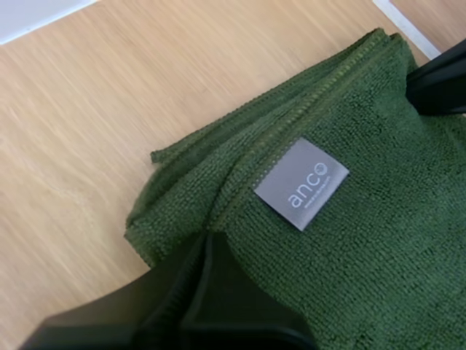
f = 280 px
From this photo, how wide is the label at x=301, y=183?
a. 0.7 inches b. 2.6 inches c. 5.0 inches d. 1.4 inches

d.

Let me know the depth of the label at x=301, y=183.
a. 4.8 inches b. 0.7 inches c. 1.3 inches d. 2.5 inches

a.

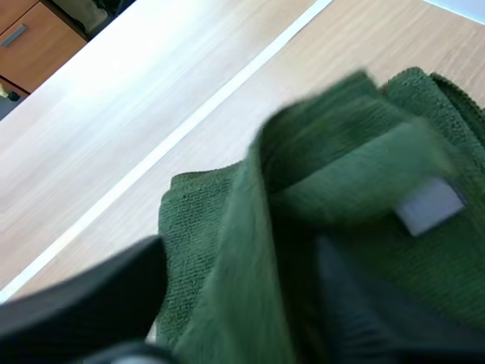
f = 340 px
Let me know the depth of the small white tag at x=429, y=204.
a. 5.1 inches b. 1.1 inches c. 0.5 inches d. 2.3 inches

a.

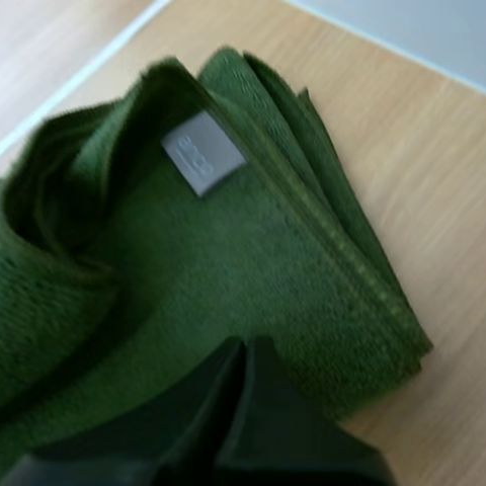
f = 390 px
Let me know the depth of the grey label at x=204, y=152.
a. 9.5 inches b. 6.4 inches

b.

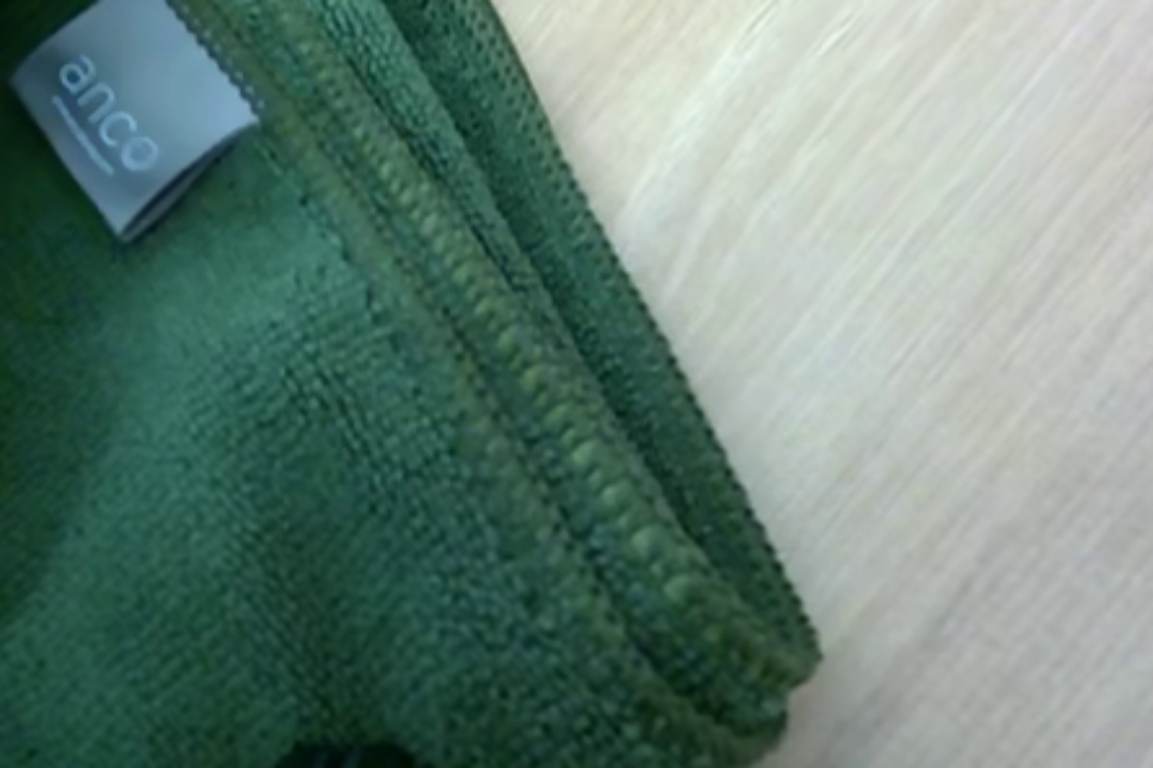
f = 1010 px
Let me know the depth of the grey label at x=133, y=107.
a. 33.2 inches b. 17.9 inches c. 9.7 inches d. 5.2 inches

d.

